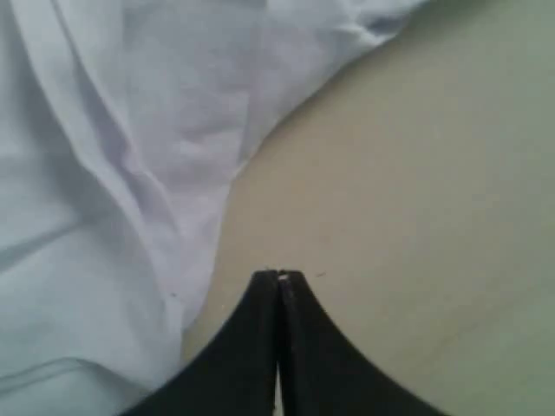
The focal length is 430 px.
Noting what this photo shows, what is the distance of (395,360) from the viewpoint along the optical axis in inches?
6.70

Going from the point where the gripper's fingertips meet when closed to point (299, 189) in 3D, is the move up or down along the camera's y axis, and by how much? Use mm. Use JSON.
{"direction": "up", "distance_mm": 32}

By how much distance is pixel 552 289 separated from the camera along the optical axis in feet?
0.508

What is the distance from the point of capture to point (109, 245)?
0.552ft

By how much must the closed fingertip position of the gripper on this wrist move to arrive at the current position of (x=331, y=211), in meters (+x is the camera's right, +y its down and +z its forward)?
(0.020, -0.023, 0.043)

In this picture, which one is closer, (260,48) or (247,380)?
(247,380)

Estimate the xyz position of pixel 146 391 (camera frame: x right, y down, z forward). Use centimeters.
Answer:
(-5.1, 8.1, 17.2)

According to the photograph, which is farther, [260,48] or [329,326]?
[260,48]

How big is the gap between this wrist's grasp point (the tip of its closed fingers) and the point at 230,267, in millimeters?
57

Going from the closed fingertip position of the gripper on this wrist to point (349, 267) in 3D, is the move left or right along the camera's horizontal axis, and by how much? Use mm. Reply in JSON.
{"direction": "right", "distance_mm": 27}

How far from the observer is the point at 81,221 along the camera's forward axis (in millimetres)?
167

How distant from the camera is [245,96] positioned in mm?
158

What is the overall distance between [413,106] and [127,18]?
108mm

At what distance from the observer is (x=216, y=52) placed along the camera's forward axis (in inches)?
6.15

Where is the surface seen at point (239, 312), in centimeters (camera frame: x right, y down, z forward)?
(-0.8, 2.7, 9.2)

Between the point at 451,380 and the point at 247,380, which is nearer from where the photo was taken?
the point at 247,380

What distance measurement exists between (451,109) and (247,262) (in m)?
0.095

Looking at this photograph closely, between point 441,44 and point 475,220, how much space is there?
63 millimetres

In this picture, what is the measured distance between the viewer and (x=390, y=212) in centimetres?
15.8

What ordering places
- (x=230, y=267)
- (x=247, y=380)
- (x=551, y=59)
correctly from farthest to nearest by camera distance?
(x=230, y=267), (x=551, y=59), (x=247, y=380)

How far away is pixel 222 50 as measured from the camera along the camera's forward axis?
0.511 feet

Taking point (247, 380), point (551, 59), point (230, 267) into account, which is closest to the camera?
point (247, 380)

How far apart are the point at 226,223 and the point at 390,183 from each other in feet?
0.213

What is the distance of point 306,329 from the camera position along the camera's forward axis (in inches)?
3.34

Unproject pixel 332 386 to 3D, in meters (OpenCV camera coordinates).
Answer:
(0.009, 0.030, 0.066)

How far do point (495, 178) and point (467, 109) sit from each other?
2.6 centimetres

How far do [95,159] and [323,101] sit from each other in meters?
0.088
